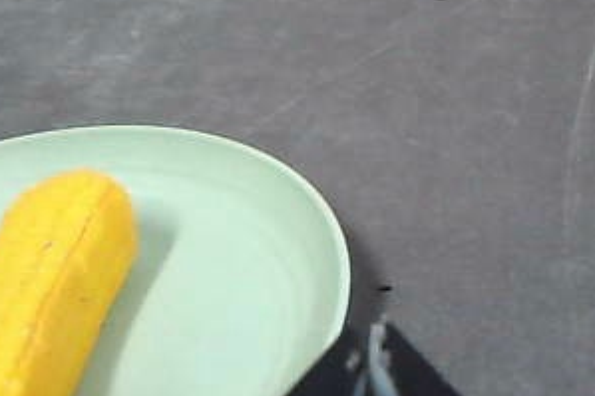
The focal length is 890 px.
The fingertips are 0.115m off the tabletop.
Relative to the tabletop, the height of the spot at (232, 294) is 0.000m.
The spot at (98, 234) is 0.033m above the tabletop.
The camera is 0.214m above the tabletop.
